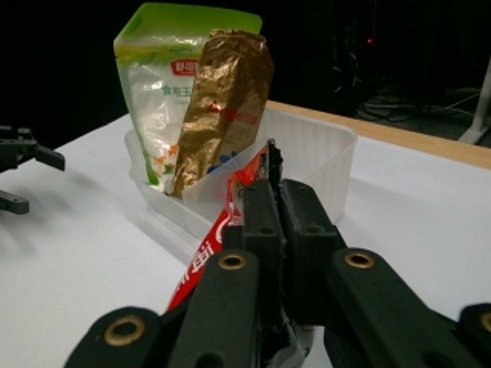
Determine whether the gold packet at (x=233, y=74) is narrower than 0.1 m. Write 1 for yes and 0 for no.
1

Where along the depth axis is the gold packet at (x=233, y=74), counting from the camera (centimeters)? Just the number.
32.1

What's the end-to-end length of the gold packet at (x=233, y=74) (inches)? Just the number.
5.4

